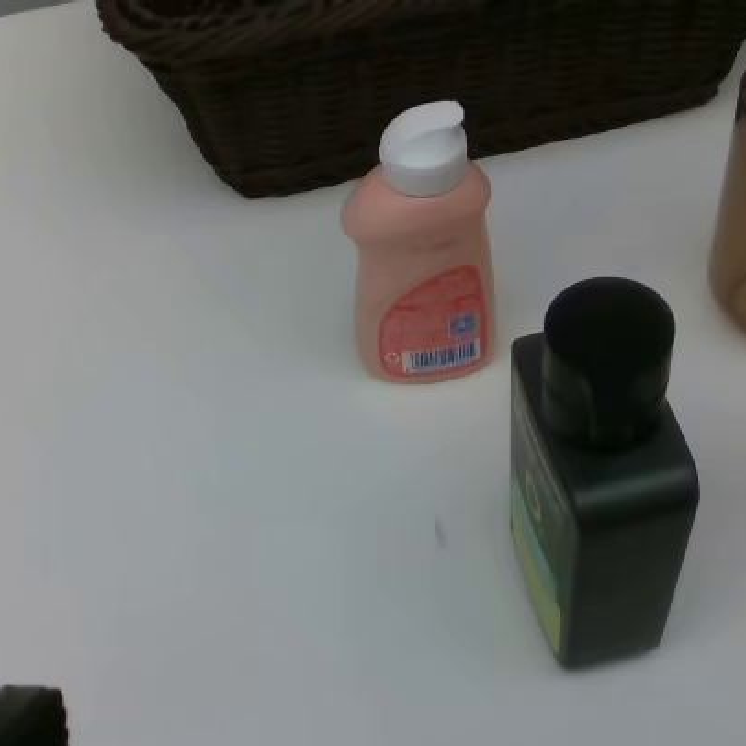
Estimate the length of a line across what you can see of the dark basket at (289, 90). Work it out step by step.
Physical size ≈ 25.0 cm
Edge pixels: (171, 98), (710, 98)
Apparent size = 710 − 171 = 539 px
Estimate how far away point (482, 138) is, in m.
0.519
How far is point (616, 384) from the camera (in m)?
0.268
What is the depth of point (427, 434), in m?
0.440
